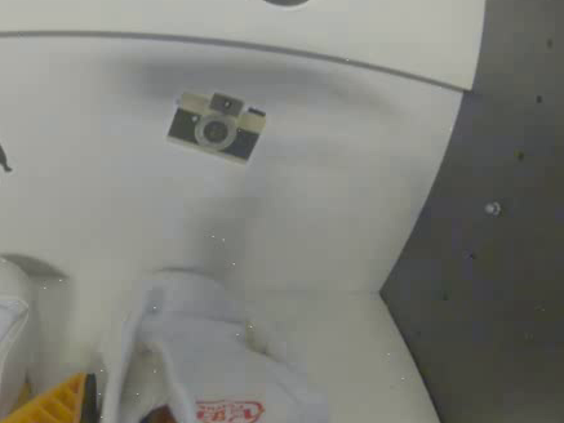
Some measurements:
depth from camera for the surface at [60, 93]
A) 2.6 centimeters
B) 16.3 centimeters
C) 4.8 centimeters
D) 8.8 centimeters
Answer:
B
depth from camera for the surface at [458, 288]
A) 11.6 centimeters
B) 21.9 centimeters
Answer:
B
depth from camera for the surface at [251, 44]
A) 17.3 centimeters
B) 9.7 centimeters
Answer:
A
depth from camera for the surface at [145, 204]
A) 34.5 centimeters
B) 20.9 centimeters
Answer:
B
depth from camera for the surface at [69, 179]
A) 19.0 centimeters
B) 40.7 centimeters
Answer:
A
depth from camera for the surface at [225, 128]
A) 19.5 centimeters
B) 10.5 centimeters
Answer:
A
